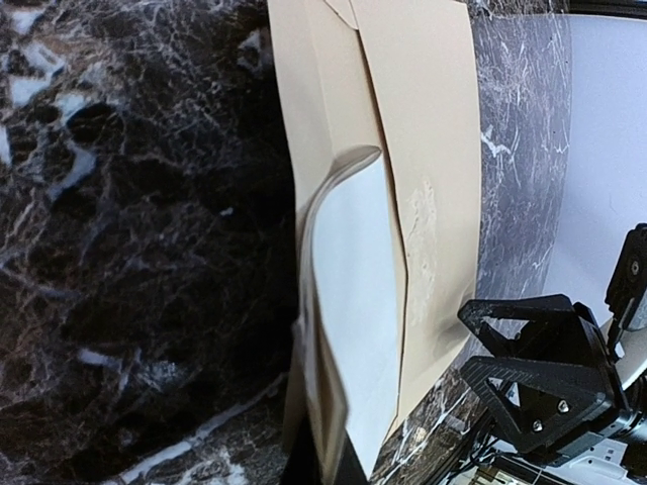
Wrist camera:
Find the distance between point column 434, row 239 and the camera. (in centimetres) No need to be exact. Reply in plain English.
Maybe 15 cm.
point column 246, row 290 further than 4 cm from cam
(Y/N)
Y
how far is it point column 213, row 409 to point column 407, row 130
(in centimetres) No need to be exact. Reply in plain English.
Best guess: 11 cm.
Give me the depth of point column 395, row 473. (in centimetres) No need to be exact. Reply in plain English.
It's 22 cm away.
